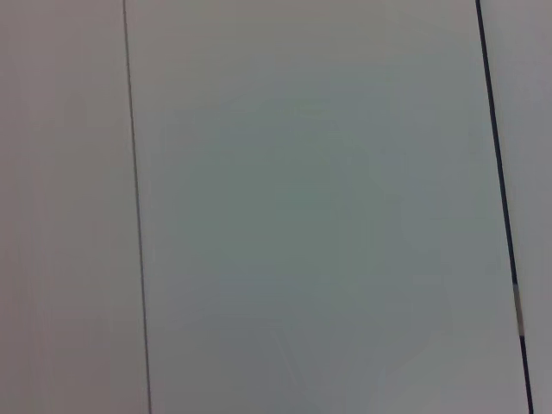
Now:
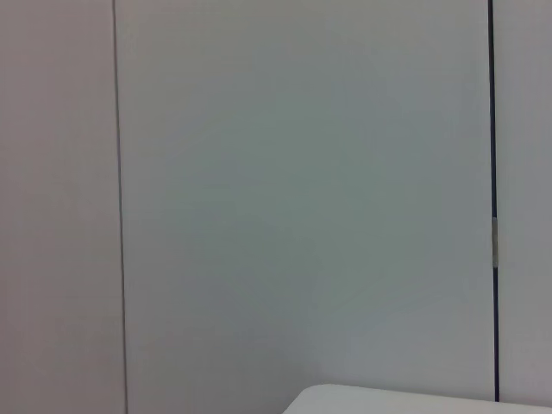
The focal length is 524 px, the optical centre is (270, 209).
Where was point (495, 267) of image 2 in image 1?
[522, 336]
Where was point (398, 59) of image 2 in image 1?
[405, 137]
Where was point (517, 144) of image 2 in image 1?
[531, 211]
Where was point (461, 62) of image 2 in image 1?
[467, 136]
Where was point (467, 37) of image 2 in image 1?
[470, 112]
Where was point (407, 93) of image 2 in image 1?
[417, 168]
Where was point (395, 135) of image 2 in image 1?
[409, 209]
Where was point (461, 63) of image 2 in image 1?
[467, 137]
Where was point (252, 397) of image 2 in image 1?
out of view
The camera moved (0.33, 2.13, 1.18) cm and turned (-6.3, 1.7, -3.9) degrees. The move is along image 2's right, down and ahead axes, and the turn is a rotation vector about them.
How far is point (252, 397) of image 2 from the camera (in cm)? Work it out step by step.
In image 1: out of view, so can't triangulate
Depth ≈ 56.2 cm
